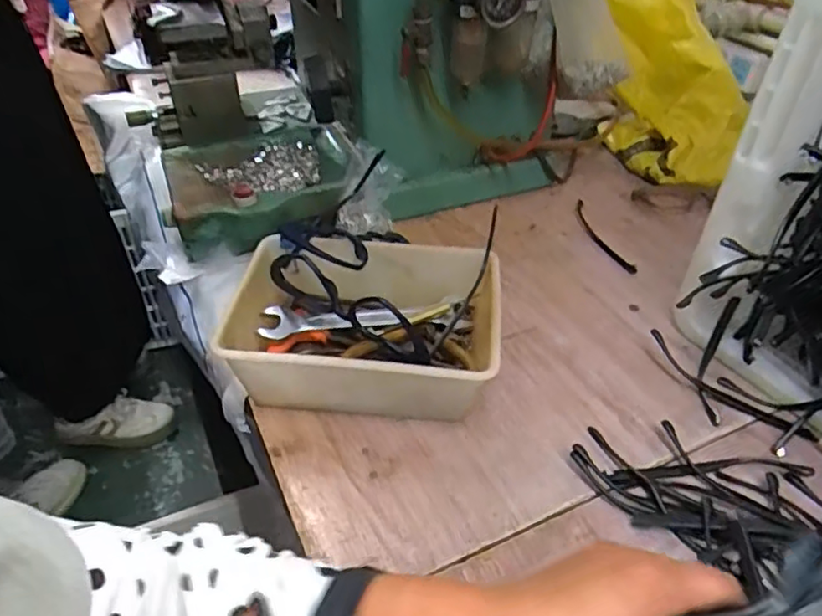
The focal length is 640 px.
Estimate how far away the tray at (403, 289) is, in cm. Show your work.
Endpoints: (219, 325), (500, 345)
True size ≈ 22.7 cm
Size in pixels = √((500 - 219)² + (345 - 325)²) = 282 px
Distance from the camera = focal length × true size / size in pixels = 640 × 22.7 / 282 = 51.5 cm
